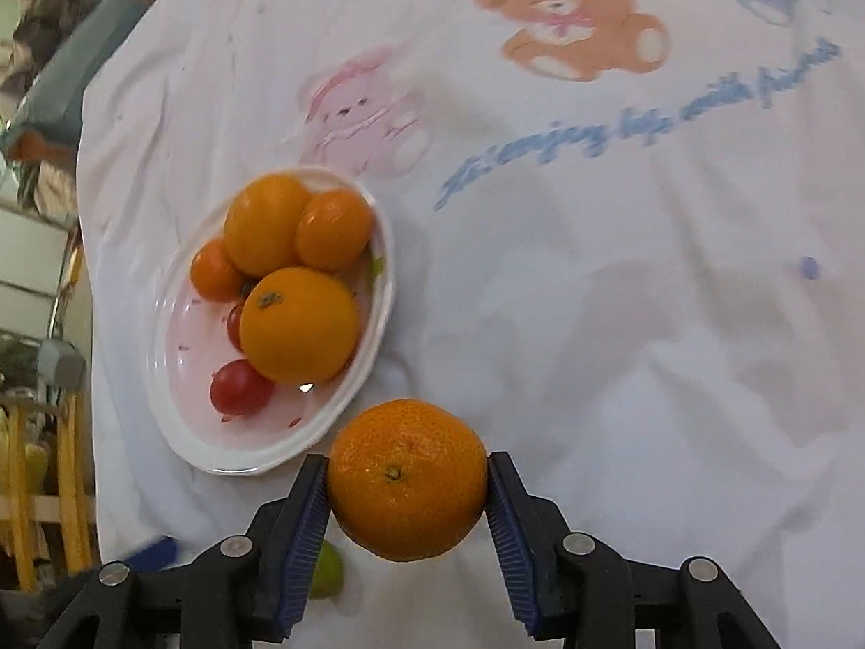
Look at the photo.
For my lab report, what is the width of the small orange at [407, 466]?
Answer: approximately 4.1 centimeters
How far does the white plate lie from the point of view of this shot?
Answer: approximately 28.2 centimeters
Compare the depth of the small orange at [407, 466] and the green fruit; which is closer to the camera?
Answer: the small orange
